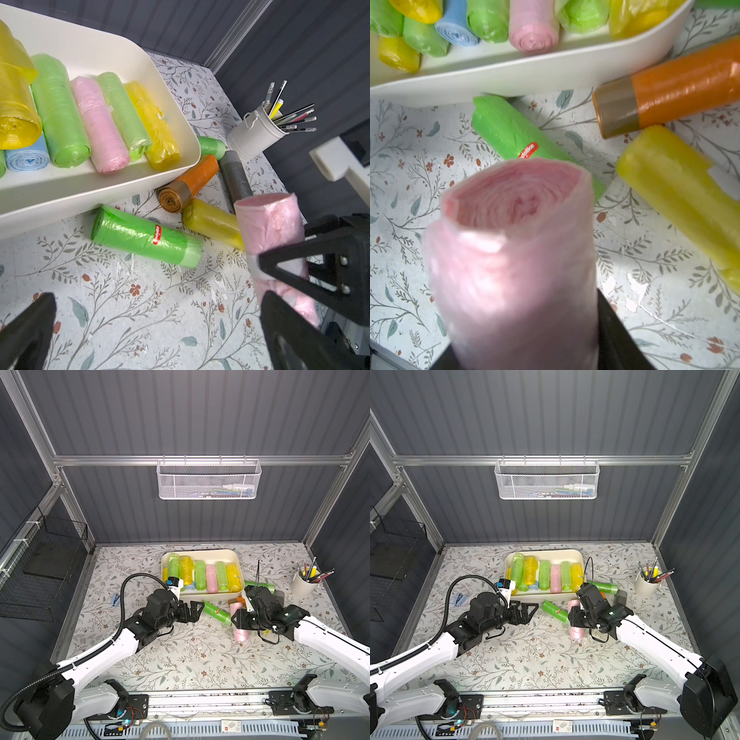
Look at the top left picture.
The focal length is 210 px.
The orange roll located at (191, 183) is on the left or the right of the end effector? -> right
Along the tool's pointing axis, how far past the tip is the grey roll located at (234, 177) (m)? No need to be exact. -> 0.33 m
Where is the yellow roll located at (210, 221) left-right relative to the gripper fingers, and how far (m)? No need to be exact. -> 0.08 m right
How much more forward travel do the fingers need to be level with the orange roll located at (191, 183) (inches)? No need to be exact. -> 9 in
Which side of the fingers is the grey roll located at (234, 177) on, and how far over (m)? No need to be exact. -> 0.16 m right
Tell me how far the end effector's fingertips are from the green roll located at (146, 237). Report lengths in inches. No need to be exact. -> 6 in
